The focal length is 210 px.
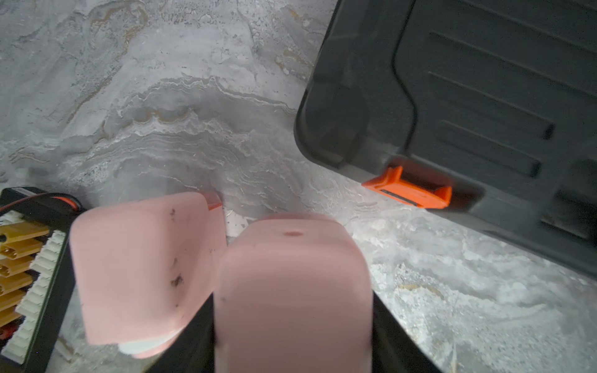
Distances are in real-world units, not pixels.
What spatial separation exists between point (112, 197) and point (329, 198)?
188 millimetres

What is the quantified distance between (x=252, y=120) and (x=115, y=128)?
0.121 m

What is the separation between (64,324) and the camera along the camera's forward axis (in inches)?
7.25

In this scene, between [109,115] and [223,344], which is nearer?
[223,344]

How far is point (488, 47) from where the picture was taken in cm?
9.5

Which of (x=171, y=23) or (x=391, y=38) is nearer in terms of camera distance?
(x=391, y=38)

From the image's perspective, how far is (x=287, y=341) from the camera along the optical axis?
0.218 feet

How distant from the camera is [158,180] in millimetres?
180

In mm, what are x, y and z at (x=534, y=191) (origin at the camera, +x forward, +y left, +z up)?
(94, -108, -7)

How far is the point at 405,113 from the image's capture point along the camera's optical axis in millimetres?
96

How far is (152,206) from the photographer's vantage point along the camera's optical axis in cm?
10.5

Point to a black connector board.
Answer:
[19, 267]

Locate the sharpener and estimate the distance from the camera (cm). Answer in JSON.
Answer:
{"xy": [290, 290], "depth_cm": 6.6}

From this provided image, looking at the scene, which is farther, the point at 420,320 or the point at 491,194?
the point at 420,320

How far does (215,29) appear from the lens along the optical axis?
0.179 m

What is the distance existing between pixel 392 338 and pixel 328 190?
0.111 m

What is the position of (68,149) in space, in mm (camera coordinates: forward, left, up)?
(184, 200, 22)

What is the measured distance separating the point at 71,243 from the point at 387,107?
0.166 meters

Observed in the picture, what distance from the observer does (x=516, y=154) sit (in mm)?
94
